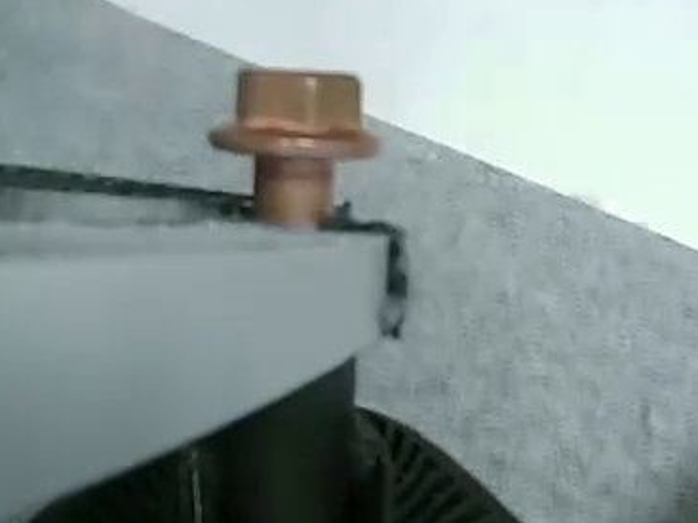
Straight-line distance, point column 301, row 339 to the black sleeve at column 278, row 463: 2.2 centimeters.
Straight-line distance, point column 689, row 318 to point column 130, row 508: 35.4 centimeters.
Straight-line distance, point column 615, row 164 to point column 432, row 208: 10.6 centimeters.
